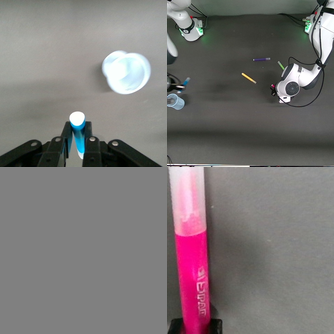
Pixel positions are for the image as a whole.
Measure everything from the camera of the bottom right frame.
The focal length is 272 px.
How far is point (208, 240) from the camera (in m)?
0.14
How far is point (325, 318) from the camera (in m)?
0.15
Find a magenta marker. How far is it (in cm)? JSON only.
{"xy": [193, 276], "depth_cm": 13.2}
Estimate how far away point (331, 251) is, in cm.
13.1
